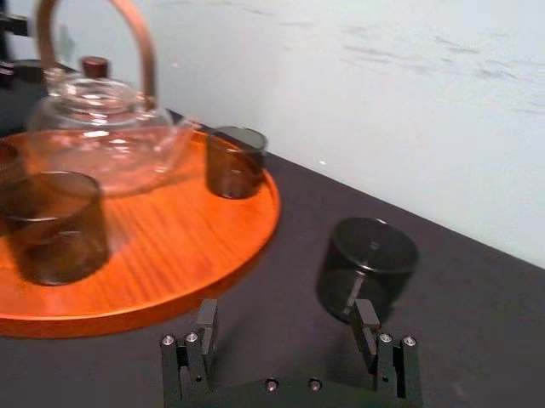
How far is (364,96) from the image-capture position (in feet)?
1.312

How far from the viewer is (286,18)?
16.40 inches

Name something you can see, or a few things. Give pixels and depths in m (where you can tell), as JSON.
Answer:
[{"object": "round wooden tray", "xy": [179, 246], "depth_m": 0.294}, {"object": "clear glass teapot", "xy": [94, 128]}]

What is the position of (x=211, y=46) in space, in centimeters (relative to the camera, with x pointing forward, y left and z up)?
(50.0, 9.4, 24.5)

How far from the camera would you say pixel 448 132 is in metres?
0.363

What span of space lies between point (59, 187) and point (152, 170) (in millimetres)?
94

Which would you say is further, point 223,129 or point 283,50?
point 283,50

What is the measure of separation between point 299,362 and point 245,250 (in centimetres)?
11.1

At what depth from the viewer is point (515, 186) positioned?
0.345m

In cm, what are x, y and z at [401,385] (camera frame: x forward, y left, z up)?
(13.9, -5.3, -7.4)

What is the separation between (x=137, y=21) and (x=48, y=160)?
0.494ft

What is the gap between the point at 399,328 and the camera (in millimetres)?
258

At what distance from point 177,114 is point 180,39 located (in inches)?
4.87

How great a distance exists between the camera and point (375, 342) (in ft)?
0.502

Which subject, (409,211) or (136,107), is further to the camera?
(409,211)

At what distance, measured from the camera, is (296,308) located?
0.261 m

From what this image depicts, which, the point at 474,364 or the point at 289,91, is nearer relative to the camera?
the point at 474,364

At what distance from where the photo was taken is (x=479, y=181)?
14.30 inches
